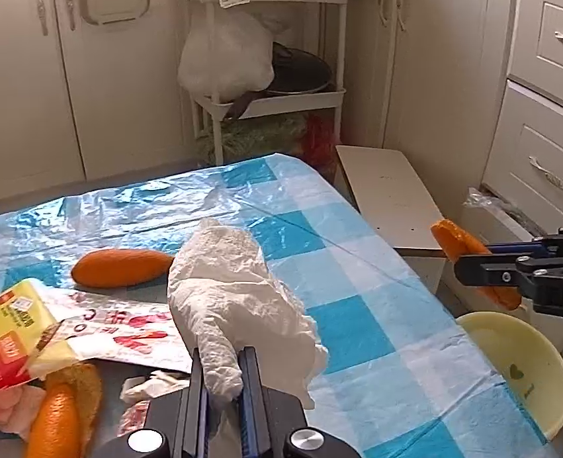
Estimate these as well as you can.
- What's the camera's distance to the point at <257, 373>? I need it in cm.
- 10.1 cm
- Which one is less deep in the scene, the point at <233, 167> or the blue-checked plastic-covered table at pixel <386, 358>?
- the blue-checked plastic-covered table at pixel <386, 358>
- Work out how far the point at <176, 421> is from the camera's viewpoint. I need it in cm.
- 8.3 cm
- Kindly provide the distance between the point at <51, 62> and the blue-checked plastic-covered table at pixel <386, 358>. I need it in cm.
- 104.3 cm
- Could you work out the distance between the point at <477, 261> and the point at <257, 373>? I need it in cm.
- 17.4 cm
